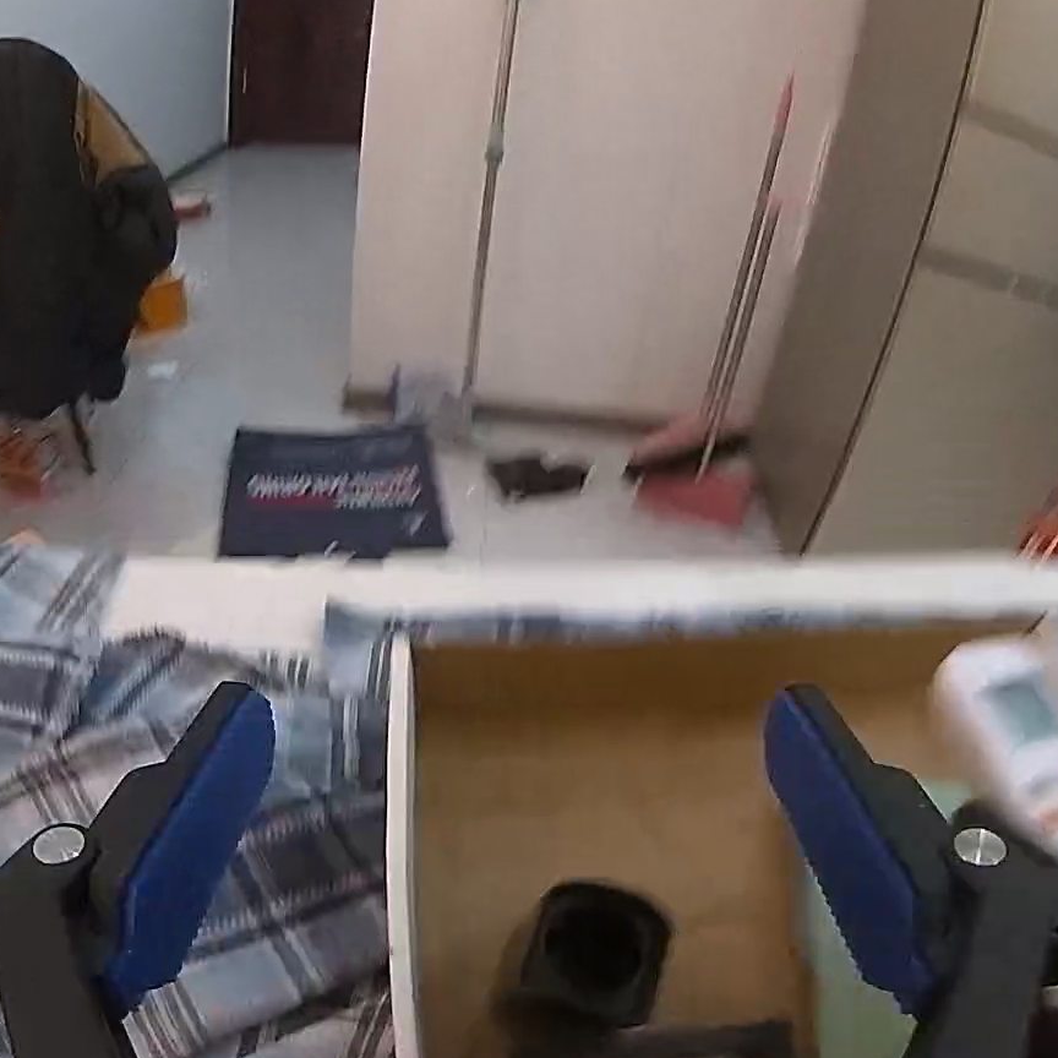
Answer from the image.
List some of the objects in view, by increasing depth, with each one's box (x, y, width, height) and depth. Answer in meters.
dark doormat: [219, 426, 232, 134]; 1.466 m
cardboard box: [136, 268, 54, 68]; 1.870 m

